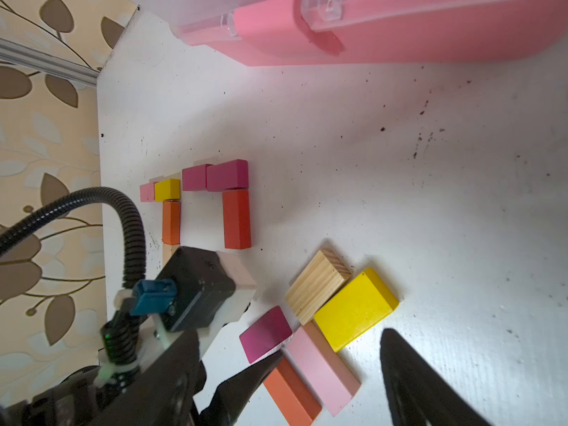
The spot at (26, 82) — depth? No need to be exact. Write numbers in words.
sixty-two centimetres
quick q: the spot at (349, 114) under 40 centimetres from the cam?
yes
Find the distance between the spot at (509, 98) and the camera. No need to be exact. Write numbers in words.
thirteen centimetres
What distance separates the spot at (372, 73) from the camera? No need to be exact. Write numbers in words.
seventeen centimetres
